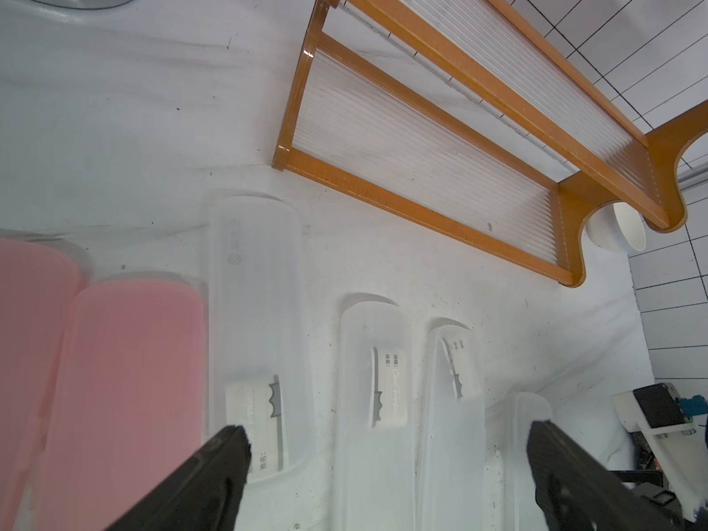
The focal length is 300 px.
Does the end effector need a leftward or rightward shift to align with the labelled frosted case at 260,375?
Left
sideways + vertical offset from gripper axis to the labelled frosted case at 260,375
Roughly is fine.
95 mm left and 96 mm down
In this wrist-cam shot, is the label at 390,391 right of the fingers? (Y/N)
Y
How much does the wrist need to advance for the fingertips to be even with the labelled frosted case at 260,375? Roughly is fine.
Approx. 118 mm
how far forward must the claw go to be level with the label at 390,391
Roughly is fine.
Approx. 151 mm
